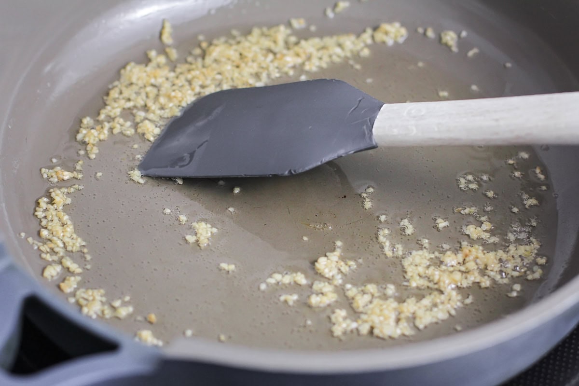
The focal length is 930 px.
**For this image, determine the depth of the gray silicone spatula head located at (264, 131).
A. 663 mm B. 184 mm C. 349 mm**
C

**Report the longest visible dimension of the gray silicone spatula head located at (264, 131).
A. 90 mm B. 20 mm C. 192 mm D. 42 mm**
A

